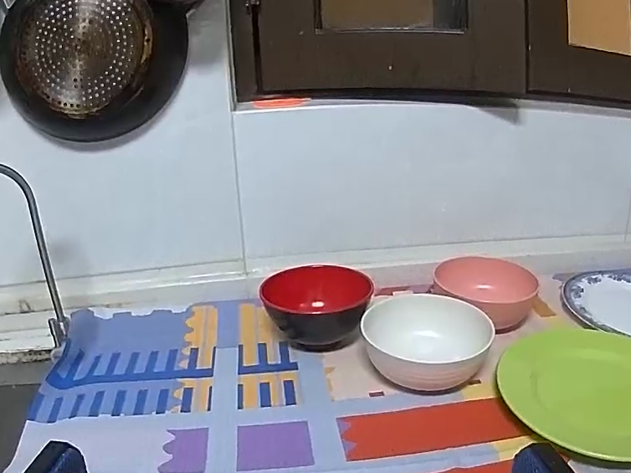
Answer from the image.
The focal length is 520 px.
**Which sits closer to the camera, the green plate or the red bowl located at (x=315, y=295), in this frame?**
The green plate

**What does the white bowl located at (x=428, y=340) measure across?**
About 12.4 centimeters

**From the camera, how far is the pink bowl located at (x=502, y=287)?**
About 60.4 centimeters

